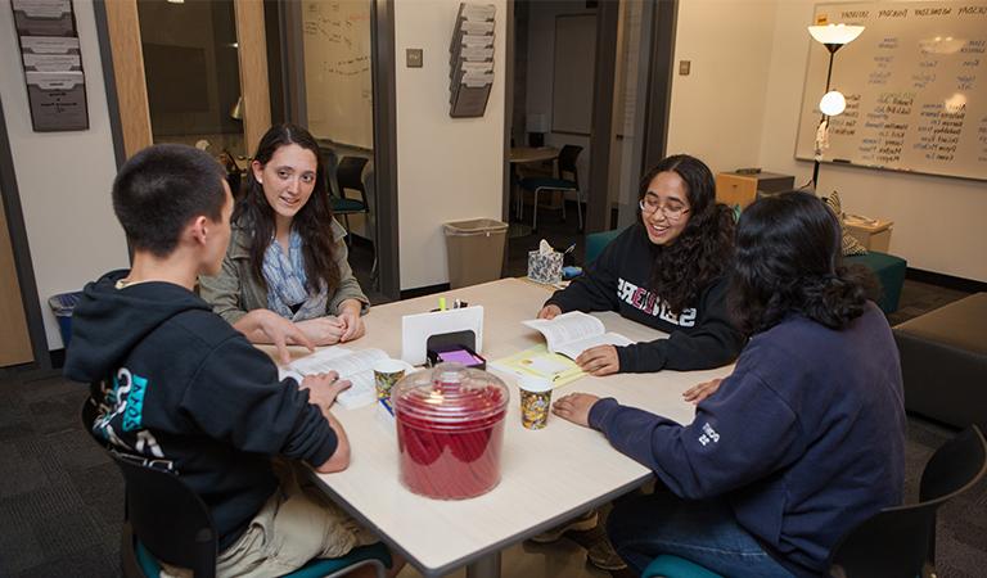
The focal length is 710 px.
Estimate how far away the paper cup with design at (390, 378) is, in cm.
155.0
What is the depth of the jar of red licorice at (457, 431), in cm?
120.9
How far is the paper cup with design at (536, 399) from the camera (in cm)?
145.5
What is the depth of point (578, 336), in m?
1.95
